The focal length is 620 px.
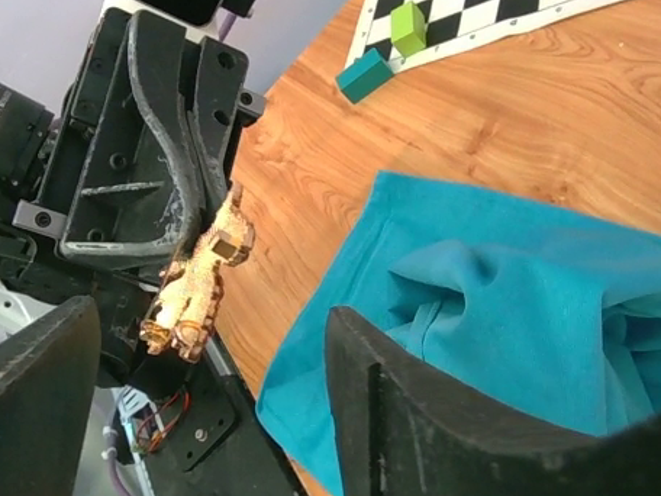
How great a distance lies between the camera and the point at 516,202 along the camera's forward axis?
47.2 centimetres

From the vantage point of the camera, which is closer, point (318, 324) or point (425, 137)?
point (318, 324)

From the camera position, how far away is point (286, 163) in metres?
0.669

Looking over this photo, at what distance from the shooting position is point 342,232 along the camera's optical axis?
22.30 inches

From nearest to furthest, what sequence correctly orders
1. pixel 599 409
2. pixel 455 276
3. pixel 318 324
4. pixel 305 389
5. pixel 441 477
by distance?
pixel 441 477, pixel 599 409, pixel 455 276, pixel 305 389, pixel 318 324

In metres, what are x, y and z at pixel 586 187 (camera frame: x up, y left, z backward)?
(0.041, -0.171, -0.452)

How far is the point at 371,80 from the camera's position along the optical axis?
63.5 cm

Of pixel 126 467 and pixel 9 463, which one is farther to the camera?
pixel 126 467

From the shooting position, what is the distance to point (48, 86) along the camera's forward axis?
68.2cm

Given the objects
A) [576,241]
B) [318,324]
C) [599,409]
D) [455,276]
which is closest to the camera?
[599,409]

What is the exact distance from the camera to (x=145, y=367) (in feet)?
1.736

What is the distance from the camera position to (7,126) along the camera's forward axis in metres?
0.277

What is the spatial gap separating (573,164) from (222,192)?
35.4cm

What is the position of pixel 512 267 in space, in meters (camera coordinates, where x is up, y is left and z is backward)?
(-0.009, -0.082, -0.302)

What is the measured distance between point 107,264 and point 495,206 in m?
0.340

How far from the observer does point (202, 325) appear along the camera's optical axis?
145 mm

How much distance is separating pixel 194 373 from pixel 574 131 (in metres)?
0.374

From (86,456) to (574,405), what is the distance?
0.505 metres

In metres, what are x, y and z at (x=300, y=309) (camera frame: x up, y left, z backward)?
(-0.054, 0.028, -0.549)

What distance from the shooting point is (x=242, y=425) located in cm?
51.6

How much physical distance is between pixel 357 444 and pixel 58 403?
0.054 m

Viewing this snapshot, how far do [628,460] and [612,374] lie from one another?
281 millimetres

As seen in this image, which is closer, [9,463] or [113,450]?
[9,463]
